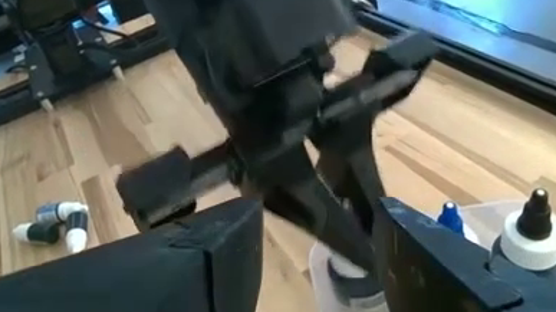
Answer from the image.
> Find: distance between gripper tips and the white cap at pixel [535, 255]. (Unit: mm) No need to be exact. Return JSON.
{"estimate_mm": 159}
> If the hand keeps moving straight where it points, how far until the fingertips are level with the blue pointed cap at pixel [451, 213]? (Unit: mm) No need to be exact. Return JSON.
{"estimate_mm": 98}
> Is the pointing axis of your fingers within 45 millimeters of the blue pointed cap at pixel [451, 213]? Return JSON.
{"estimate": false}
